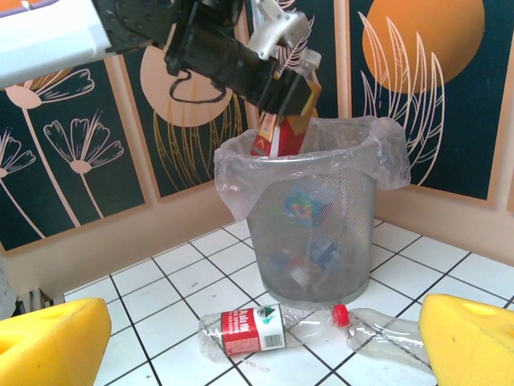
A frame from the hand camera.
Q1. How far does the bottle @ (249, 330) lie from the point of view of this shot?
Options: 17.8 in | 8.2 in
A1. 17.8 in

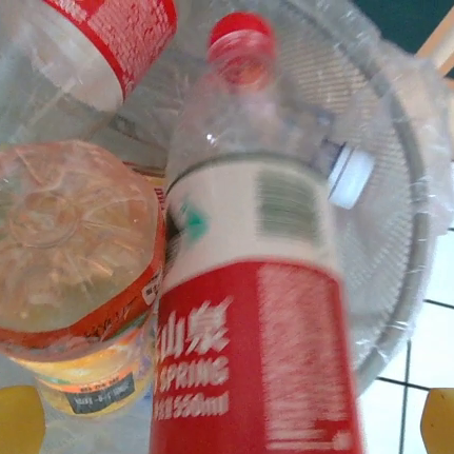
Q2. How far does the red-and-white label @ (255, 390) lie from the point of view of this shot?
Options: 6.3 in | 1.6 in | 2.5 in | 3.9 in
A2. 3.9 in

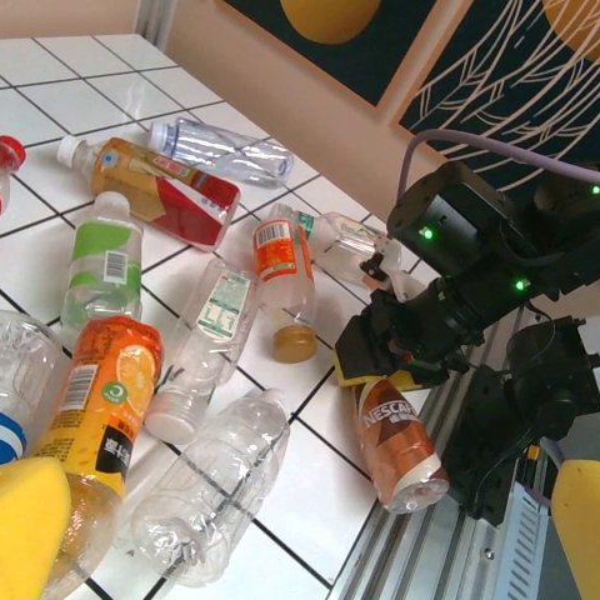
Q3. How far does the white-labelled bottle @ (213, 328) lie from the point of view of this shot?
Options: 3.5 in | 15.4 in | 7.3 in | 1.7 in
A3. 15.4 in

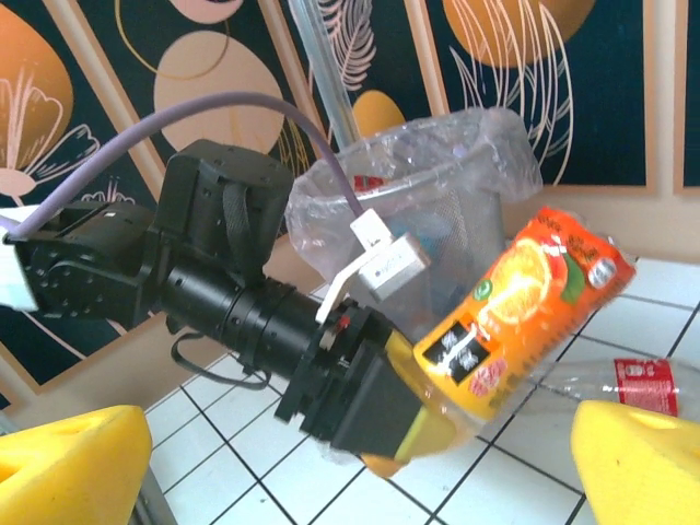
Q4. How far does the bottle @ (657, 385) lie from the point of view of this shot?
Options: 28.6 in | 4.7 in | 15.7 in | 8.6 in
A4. 15.7 in

